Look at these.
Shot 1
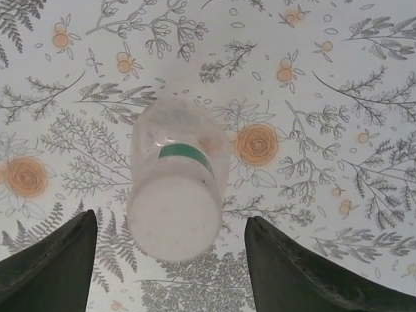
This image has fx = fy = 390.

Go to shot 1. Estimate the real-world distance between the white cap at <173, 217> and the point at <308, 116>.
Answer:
about 23.8 cm
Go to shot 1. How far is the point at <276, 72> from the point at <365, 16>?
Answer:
about 8.6 cm
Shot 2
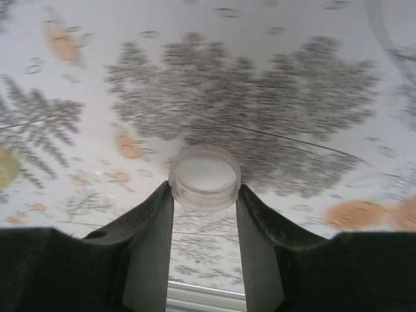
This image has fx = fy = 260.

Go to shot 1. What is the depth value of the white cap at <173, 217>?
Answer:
about 15.6 cm
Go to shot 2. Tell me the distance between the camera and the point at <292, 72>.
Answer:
about 10.6 cm
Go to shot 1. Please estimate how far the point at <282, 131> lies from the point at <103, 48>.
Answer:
about 17.4 cm
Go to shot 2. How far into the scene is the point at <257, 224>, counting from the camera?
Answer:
about 8.6 cm
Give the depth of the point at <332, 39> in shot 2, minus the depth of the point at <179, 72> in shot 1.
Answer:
-24.7 cm
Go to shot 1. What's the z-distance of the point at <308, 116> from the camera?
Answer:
about 36.2 cm
